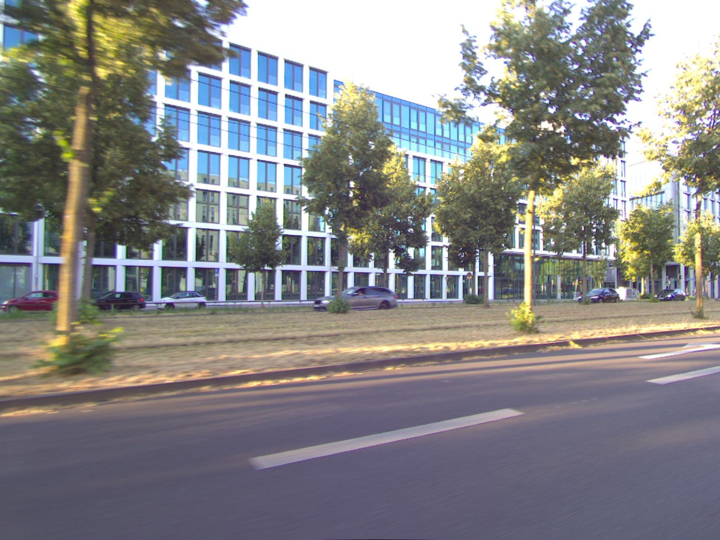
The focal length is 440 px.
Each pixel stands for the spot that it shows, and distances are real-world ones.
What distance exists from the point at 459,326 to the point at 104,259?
109 ft

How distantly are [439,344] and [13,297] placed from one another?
105 feet

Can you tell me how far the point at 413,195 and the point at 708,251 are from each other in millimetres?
29107

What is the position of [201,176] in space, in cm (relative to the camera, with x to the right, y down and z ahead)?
(-1441, -822, 4116)

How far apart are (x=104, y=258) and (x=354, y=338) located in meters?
33.1

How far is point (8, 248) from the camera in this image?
112ft

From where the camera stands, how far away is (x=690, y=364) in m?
7.68

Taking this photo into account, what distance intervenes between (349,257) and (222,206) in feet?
45.8

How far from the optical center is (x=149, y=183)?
16584 millimetres

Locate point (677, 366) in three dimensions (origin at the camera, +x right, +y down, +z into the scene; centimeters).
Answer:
(559, 163, 752)

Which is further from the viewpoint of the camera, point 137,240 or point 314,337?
point 137,240

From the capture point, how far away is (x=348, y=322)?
14980 mm

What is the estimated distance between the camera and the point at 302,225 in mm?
45634

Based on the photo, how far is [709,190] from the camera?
1683cm

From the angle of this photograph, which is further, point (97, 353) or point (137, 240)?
point (137, 240)

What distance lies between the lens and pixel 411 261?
36.5m

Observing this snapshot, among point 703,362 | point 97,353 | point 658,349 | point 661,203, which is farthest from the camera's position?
point 661,203

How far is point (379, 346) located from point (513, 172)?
532 cm

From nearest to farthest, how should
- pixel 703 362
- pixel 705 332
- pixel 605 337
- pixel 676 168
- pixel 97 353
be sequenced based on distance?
pixel 97 353 → pixel 703 362 → pixel 605 337 → pixel 705 332 → pixel 676 168

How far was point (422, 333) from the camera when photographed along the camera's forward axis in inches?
444

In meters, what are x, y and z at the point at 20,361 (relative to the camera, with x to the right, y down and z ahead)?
(-5.68, 1.48, 7.71)

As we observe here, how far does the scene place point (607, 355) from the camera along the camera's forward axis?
8.51 m

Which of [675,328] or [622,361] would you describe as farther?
[675,328]
